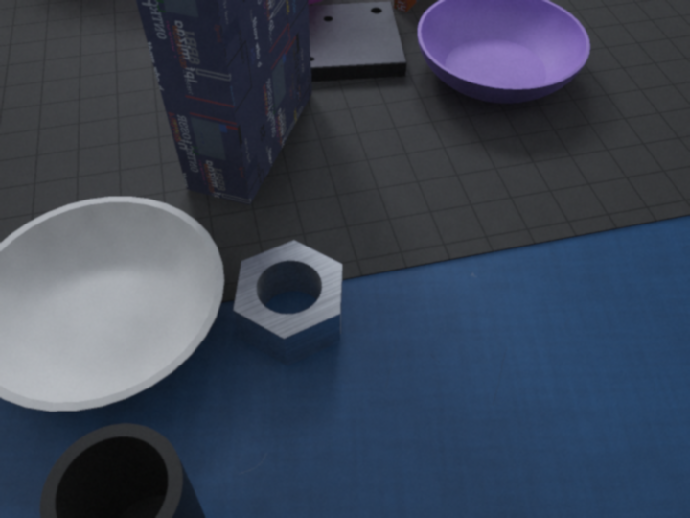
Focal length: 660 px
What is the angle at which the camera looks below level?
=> About 52°
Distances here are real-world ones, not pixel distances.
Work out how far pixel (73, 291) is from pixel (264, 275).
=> About 79 mm
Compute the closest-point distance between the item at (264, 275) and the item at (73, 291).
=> About 5 mm
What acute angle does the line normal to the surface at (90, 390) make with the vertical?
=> About 40°
